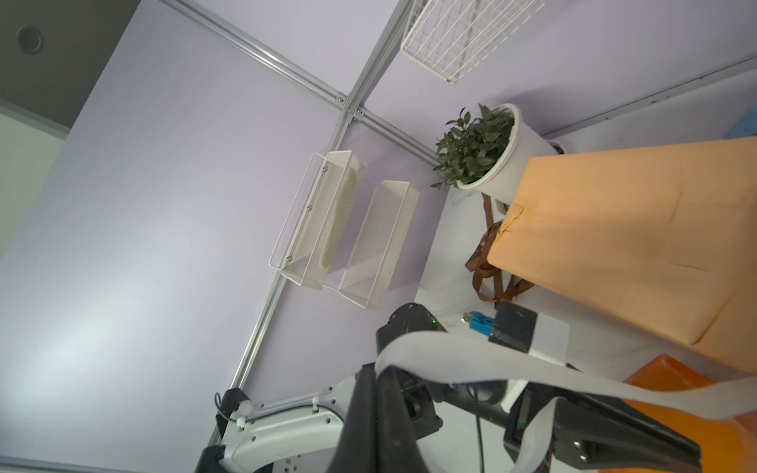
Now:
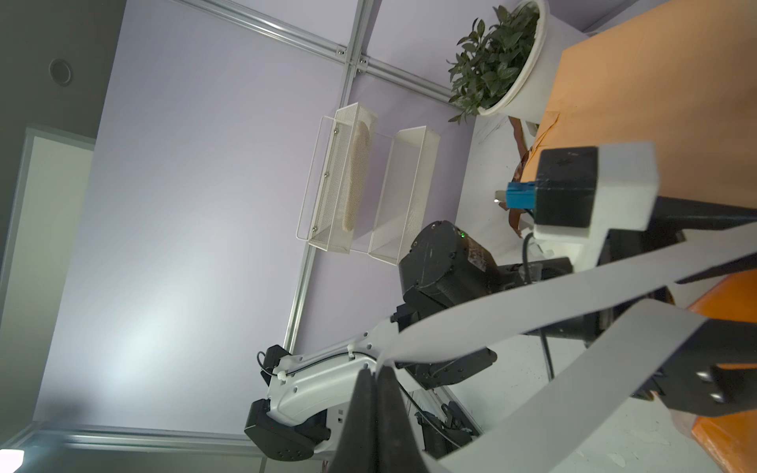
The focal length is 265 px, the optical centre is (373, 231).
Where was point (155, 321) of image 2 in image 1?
[92, 335]
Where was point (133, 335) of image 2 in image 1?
[62, 348]
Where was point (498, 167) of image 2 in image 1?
[467, 230]
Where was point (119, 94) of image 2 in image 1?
[107, 92]
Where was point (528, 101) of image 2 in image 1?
[499, 186]
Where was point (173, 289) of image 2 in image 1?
[122, 301]
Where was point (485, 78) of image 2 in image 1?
[467, 161]
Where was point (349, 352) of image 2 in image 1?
[313, 405]
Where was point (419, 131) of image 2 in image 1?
[402, 184]
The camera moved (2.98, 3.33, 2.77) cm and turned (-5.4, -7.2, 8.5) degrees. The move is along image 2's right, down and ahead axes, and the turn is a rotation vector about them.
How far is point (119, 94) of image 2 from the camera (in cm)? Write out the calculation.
Same point in image 1: (107, 92)
Lens distortion: small, but non-square pixels can throw off triangulation
Estimated depth ~ 62.8 cm
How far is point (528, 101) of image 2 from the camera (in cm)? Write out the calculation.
Same point in image 1: (499, 186)
Lens distortion: small, but non-square pixels can throw off triangulation
Estimated depth ~ 42.9 cm
